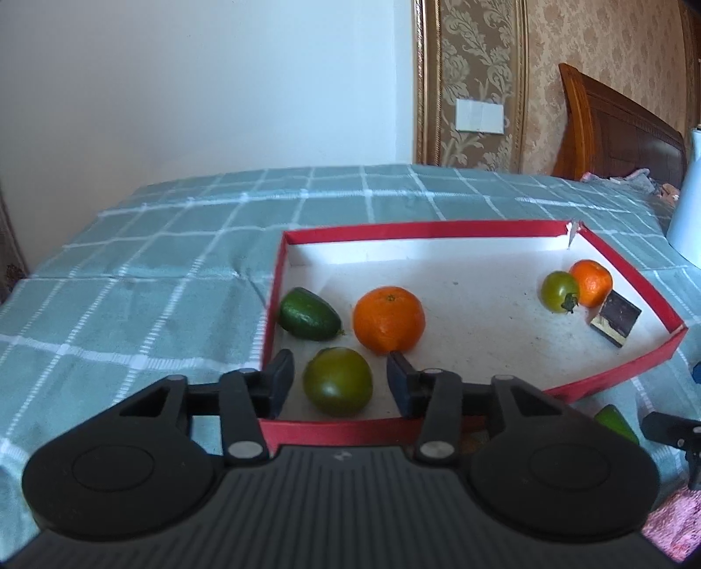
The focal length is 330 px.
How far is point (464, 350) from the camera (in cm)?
19.9
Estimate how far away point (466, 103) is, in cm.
75.1
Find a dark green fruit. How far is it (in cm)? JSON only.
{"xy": [309, 315], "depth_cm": 19.9}
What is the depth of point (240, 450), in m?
0.060
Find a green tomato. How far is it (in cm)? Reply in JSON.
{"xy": [338, 381], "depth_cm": 15.1}
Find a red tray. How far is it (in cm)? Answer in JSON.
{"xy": [481, 229], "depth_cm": 29.5}
